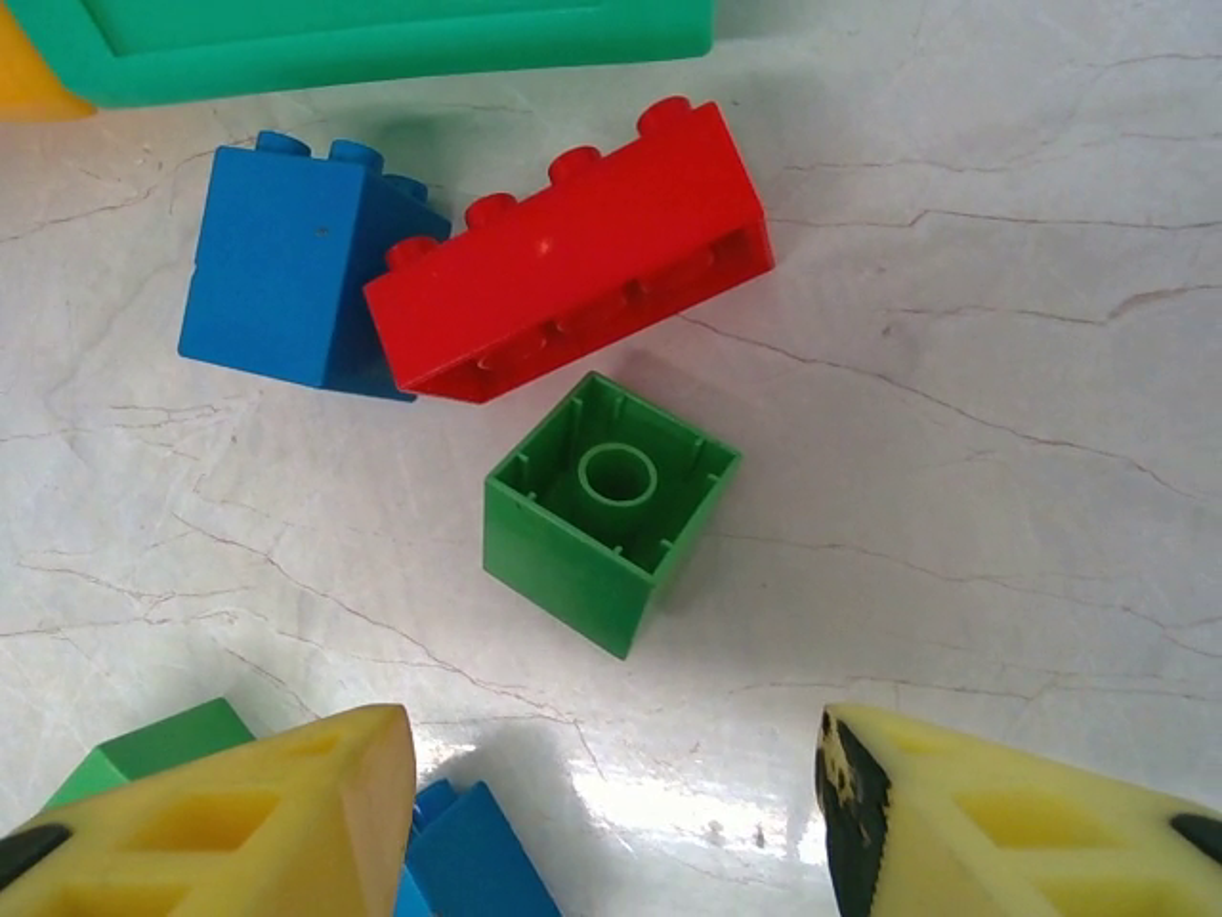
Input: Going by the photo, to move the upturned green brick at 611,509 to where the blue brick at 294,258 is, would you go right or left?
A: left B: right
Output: A
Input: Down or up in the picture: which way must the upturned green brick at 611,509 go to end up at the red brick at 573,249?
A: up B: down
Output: A
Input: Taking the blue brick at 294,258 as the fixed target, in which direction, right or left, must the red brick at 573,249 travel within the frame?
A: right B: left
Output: B
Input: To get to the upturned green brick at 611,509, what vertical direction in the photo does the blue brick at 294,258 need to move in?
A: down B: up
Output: A
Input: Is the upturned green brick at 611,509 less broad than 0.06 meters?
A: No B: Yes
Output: B
